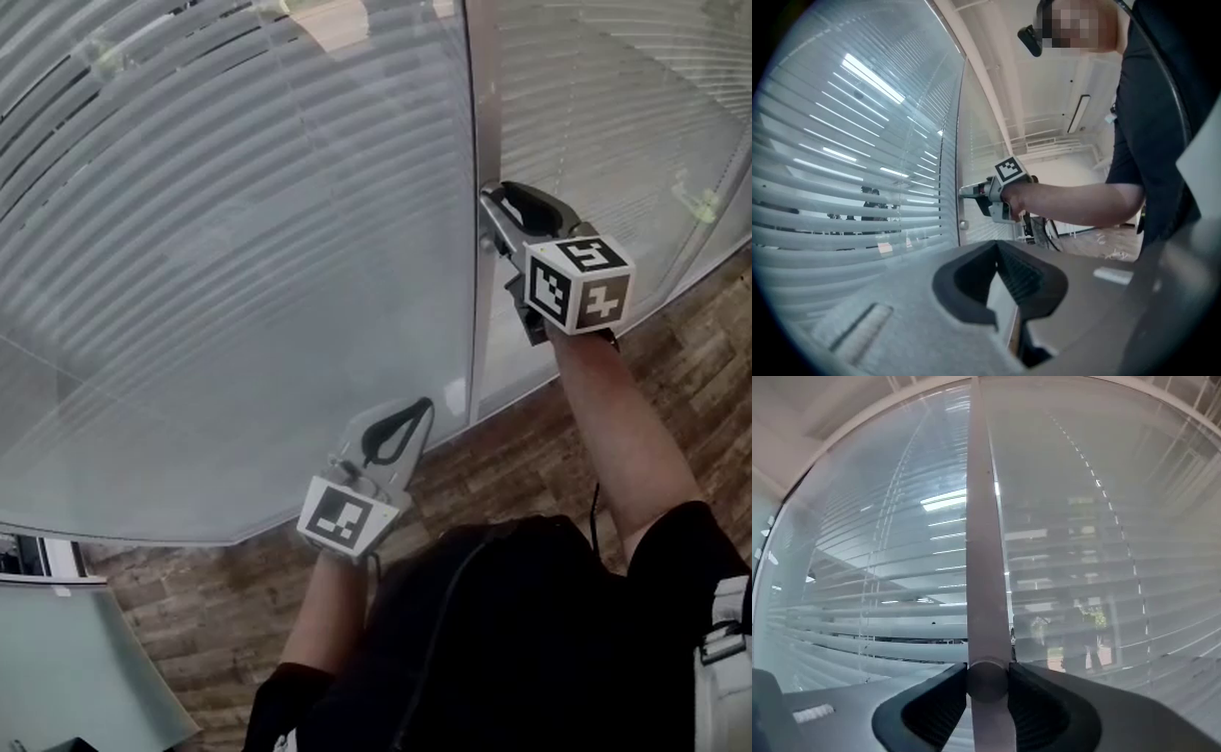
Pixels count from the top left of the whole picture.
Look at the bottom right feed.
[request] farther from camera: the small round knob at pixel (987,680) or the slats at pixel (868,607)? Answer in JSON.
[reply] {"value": "slats"}
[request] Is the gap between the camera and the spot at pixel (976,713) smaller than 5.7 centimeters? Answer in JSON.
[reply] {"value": false}
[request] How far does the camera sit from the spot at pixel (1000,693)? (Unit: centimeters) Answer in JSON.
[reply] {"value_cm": 9}
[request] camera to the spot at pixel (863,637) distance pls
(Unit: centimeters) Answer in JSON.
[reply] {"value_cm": 16}
